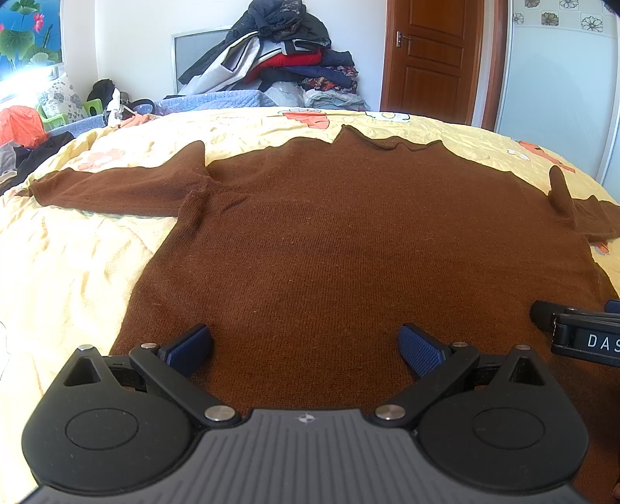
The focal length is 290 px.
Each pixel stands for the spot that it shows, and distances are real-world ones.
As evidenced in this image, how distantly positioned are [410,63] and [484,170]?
7.307 feet

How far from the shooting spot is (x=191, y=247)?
7.20 inches

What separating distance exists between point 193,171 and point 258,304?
0.502 ft

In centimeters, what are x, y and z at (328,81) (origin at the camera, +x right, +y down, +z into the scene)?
(16.4, -119.2, 170.1)

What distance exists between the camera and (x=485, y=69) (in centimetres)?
168.4

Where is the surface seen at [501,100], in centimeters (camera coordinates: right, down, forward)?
(99.6, -79.5, 104.8)

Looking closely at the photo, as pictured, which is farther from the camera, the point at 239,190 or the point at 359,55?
the point at 359,55

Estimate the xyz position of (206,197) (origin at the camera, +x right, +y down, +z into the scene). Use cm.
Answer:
(-7.8, -4.8, 21.7)

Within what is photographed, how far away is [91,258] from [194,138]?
0.303m

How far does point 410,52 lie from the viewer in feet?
5.929

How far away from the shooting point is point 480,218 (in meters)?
0.222

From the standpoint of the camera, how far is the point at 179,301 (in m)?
0.150

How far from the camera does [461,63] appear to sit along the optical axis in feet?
5.917

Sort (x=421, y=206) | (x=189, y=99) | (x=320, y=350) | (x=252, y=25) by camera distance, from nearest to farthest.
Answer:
(x=320, y=350), (x=421, y=206), (x=189, y=99), (x=252, y=25)

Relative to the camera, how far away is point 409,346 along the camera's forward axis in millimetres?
119

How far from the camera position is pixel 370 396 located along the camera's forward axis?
11.1 centimetres

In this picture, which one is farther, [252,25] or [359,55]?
[359,55]

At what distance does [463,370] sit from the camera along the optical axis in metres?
0.072

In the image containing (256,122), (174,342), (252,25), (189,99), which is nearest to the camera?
(174,342)

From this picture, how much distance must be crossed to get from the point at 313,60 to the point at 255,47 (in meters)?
0.387

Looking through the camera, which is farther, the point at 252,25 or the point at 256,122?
the point at 252,25

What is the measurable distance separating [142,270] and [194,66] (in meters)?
2.236

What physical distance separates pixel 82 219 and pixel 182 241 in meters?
0.163
